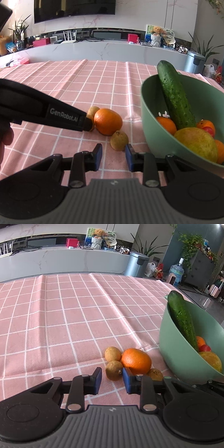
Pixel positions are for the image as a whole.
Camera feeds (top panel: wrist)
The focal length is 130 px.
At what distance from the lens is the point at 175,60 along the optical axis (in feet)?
4.817

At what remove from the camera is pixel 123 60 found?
1.552 metres

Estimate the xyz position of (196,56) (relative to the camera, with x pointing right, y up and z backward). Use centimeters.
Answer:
(91.9, 62.3, -109.6)

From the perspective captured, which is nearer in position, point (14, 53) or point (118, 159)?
point (118, 159)

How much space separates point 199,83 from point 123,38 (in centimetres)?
173.2

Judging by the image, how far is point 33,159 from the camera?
152mm

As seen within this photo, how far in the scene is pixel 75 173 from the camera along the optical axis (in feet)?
0.215

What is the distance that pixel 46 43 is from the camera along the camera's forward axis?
5.025 ft

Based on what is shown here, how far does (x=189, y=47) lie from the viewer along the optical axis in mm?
1519

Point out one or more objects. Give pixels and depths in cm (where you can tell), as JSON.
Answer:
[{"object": "white marble counter", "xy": [90, 49], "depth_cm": 148.1}, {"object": "wall-mounted television", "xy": [75, 8]}, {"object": "large yellow-green fruit", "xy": [197, 142], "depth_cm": 10.8}, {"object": "router", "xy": [68, 40], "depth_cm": 153.3}, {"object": "teddy bear", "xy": [158, 30], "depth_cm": 139.1}]

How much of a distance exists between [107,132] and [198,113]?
0.189 meters

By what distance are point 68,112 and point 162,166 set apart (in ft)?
0.299

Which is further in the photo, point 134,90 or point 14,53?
point 14,53

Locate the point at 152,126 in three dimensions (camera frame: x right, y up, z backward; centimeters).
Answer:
(3.9, -1.4, -12.0)

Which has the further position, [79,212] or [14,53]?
[14,53]

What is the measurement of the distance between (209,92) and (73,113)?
24.1 centimetres

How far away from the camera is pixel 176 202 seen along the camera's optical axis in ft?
0.126

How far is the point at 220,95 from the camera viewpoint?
18.0cm
